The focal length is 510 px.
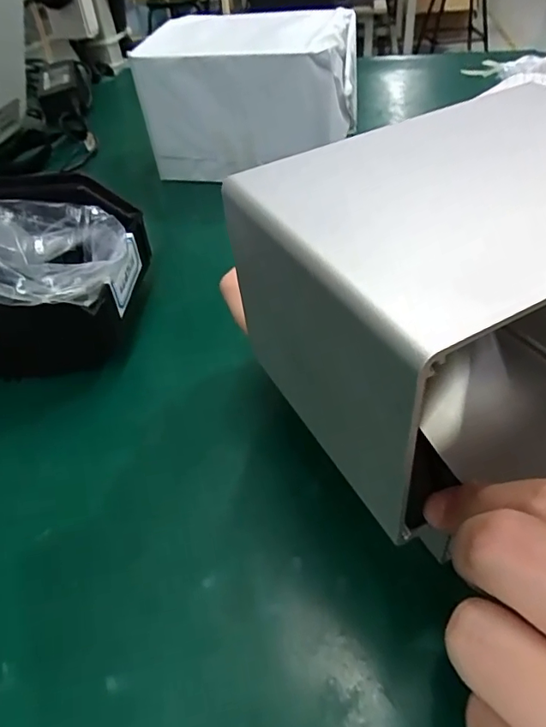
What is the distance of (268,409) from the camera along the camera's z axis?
0.266m

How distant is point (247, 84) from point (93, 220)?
17.3 cm

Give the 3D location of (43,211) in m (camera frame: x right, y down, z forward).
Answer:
(-0.144, -0.096, 0.316)

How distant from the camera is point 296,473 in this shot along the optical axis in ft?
0.765

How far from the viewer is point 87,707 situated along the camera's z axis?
0.179 meters

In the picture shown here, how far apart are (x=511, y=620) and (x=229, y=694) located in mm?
112

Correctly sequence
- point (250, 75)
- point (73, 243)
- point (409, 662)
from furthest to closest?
1. point (250, 75)
2. point (73, 243)
3. point (409, 662)

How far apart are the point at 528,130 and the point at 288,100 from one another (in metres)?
0.249

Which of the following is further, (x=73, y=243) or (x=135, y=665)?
(x=73, y=243)

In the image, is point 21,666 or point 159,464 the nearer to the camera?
point 21,666

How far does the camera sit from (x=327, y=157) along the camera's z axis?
17.8 centimetres

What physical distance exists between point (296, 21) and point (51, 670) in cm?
47.0

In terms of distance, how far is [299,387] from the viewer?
0.627ft

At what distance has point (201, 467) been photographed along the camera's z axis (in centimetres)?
24.7

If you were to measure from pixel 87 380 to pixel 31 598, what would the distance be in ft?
0.392

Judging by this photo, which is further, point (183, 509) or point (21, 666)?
point (183, 509)

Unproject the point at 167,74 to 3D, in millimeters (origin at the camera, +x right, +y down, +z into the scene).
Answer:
(-83, -229, 390)

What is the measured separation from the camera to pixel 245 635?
0.189 metres

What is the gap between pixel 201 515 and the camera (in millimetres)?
228

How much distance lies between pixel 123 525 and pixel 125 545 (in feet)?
0.033

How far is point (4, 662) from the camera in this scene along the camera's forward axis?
19.0 centimetres

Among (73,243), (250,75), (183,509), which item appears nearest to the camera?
(183,509)

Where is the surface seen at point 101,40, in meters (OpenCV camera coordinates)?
(-0.238, -0.448, 0.686)
